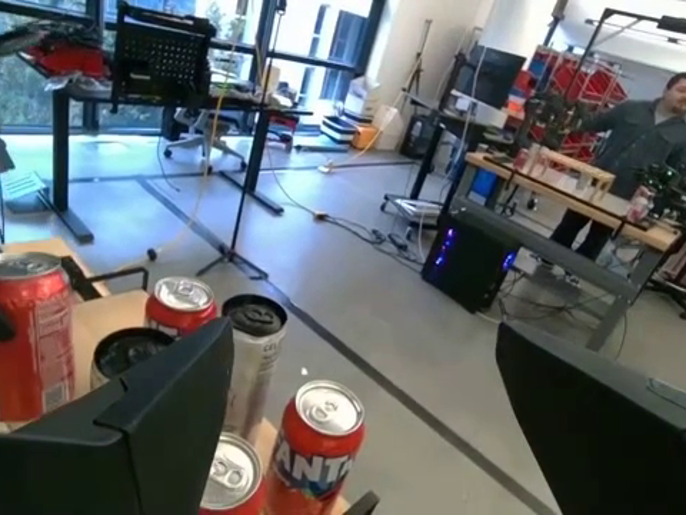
How much farther from the camera is pixel 373,102 than pixel 43,188?

Approx. 3.15 m

How much farther from the camera is pixel 249,209 than pixel 213,109?

Approx. 0.78 m

How much farther from the camera is pixel 622,356 than pixel 350,348?

Approx. 0.74 m

So how far away from us is the person seen at 668,122 in this picture?

Approx. 2.97 m

Is the separation between pixel 513,62 and the camera under 8 m?

Yes

How far apart, point to point, are the person seen at 668,122 and pixel 513,62?

Approx. 1.05 m

